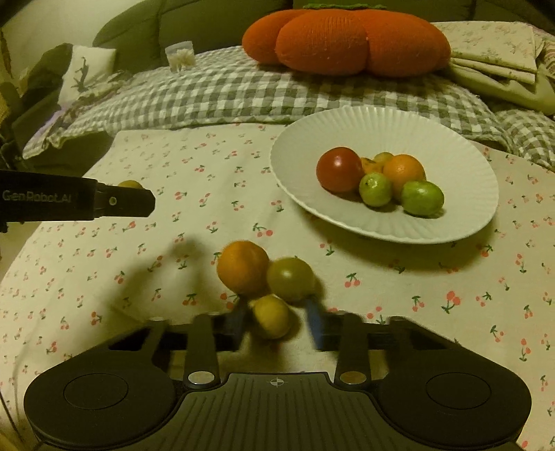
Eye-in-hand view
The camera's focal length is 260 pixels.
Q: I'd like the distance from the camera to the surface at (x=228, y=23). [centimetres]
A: Approx. 65.9cm
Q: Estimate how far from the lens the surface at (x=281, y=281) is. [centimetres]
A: Approx. 15.7cm
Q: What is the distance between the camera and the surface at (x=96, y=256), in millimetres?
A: Approx. 227mm
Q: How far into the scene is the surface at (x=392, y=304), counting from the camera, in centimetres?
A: Approx. 15.7cm
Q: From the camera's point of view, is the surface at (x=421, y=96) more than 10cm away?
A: Yes
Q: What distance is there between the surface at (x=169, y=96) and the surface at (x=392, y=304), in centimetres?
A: Approx. 46.6cm
